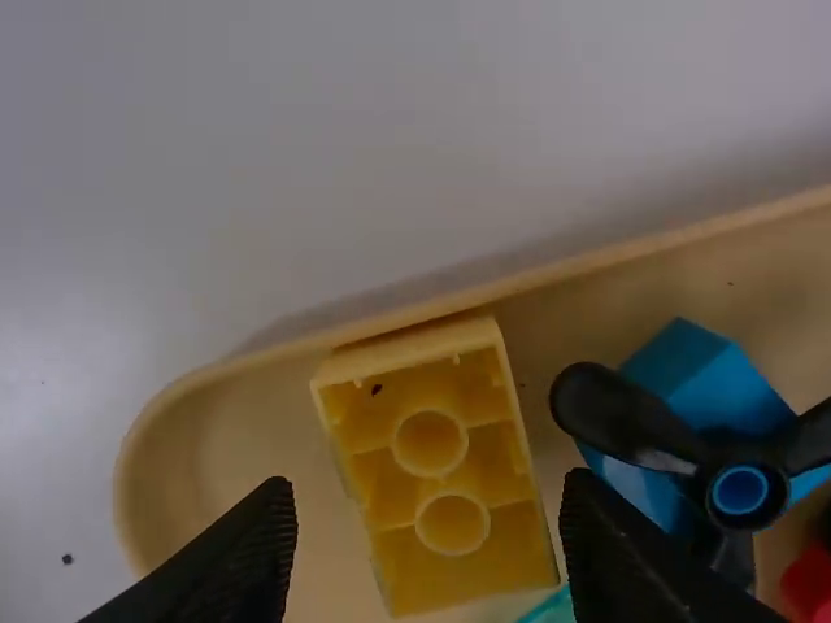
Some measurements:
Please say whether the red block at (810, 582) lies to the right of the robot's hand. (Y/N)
Y
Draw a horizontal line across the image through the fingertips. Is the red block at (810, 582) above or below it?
below
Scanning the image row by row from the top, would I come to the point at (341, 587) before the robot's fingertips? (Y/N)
N
